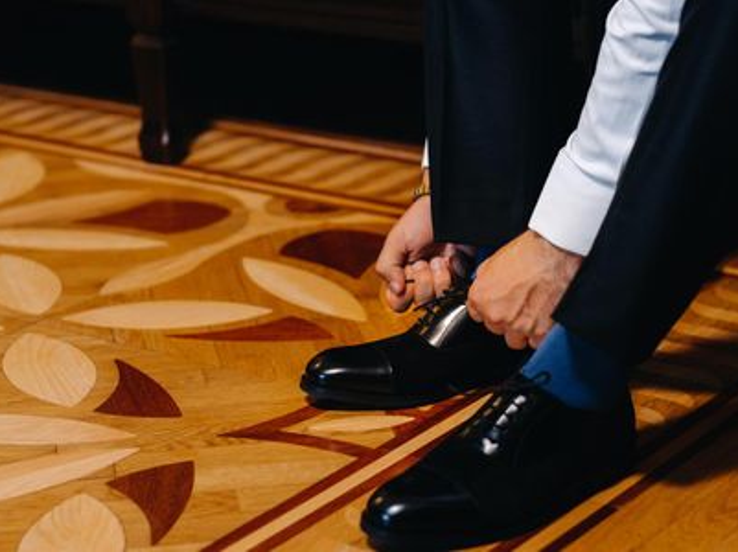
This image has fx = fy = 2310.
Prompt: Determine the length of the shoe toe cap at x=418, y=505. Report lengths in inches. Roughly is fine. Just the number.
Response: 4

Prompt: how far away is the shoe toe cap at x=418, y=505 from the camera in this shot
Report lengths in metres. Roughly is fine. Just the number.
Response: 2.18

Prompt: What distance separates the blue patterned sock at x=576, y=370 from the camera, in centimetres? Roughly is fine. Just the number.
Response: 224

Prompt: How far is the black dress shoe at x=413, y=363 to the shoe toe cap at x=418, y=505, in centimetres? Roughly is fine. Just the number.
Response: 34

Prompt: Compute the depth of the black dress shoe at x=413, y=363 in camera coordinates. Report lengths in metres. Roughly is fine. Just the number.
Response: 2.50

